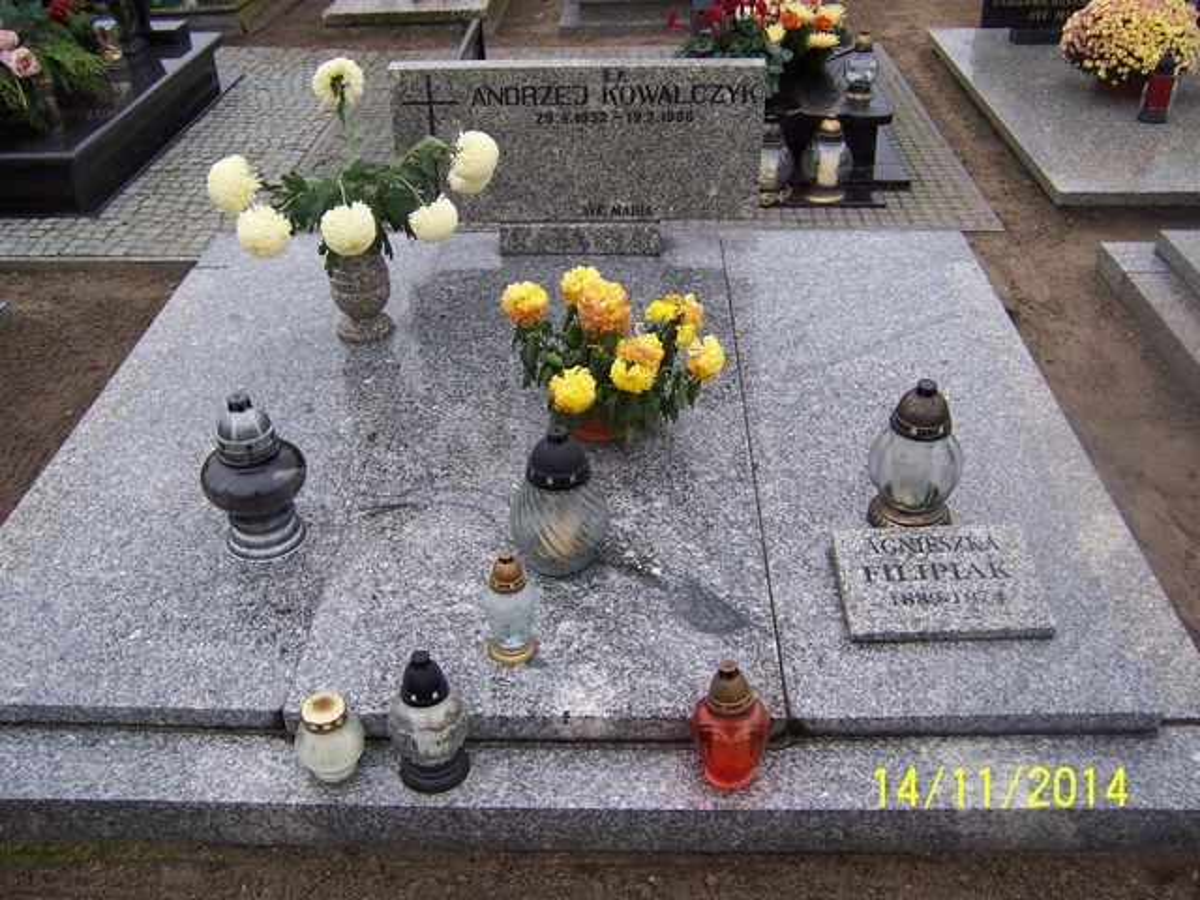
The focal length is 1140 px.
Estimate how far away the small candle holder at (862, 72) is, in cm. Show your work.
Edges: (863, 32), (859, 102)
Physical span ~ 23.3 cm
Span in the image = sqrt((863 - 859)**2 + (102 - 32)**2) = 70 px
Depth = focal length * physical span / span in the image = 1140 * 23.3 / 70 = 379.5 cm
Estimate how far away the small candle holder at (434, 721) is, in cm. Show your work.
Edges: (413, 651), (442, 793)
Physical span ~ 22.0 cm
Span in the image = sqrt((442 - 413)**2 + (793 - 651)**2) = 145 px
Depth = focal length * physical span / span in the image = 1140 * 22.0 / 145 = 173.0 cm
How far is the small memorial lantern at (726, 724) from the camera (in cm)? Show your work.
Edges: (720, 662), (744, 788)
Physical span ~ 19.3 cm
Span in the image = sqrt((744 - 720)**2 + (788 - 662)**2) = 128 px
Depth = focal length * physical span / span in the image = 1140 * 19.3 / 128 = 171.9 cm
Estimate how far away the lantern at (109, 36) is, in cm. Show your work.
Edges: (100, 15), (119, 62)
Physical span ~ 20.6 cm
Span in the image = sqrt((119 - 100)**2 + (62 - 15)**2) = 51 px
Depth = focal length * physical span / span in the image = 1140 * 20.6 / 51 = 460.5 cm
